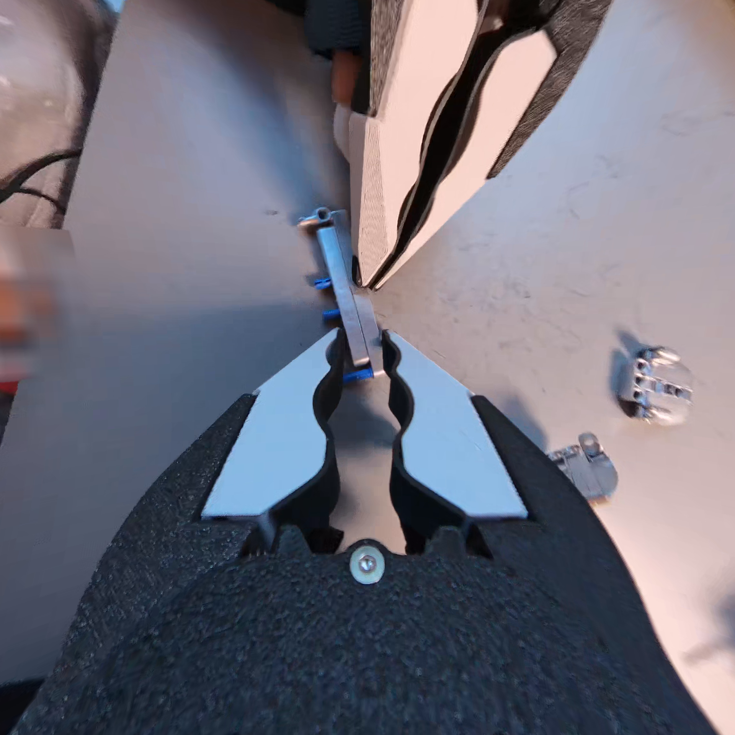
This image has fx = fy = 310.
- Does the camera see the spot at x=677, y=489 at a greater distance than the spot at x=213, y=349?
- yes
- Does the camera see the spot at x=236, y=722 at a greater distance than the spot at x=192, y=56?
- no
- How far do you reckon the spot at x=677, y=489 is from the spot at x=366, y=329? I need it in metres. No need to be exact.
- about 0.19 m
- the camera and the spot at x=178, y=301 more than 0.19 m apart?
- no
